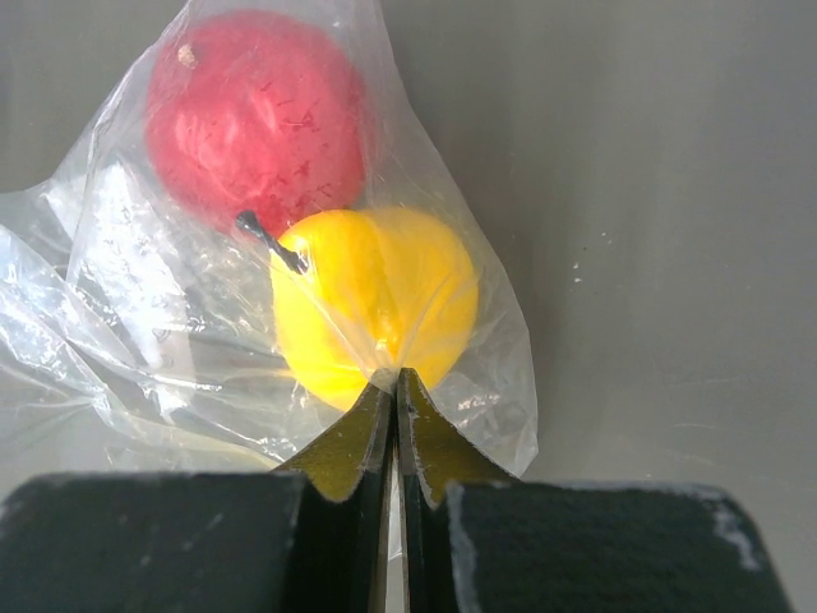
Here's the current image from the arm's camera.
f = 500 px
Prompt: Is the red fruit at (259, 120) inside a full-height crop that spans from the image's right edge to the gripper?
Response: No

Prompt: Which direction, left or right, do you sweep the red fruit at (259, 120) to get it closer to the gripper, as the camera sees it?
Response: Right

